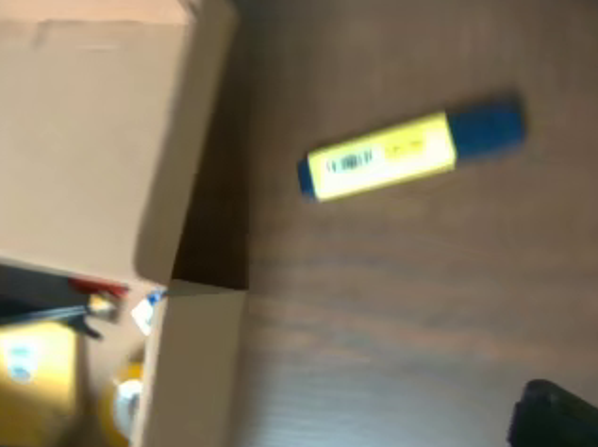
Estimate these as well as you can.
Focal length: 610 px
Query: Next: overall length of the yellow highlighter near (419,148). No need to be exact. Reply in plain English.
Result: Probably 12 cm.
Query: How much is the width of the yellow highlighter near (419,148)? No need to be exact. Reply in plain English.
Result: 3 cm
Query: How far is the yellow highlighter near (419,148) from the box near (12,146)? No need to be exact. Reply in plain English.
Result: They're about 21 cm apart.
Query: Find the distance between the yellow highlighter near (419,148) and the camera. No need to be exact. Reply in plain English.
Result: 31 cm from the camera.
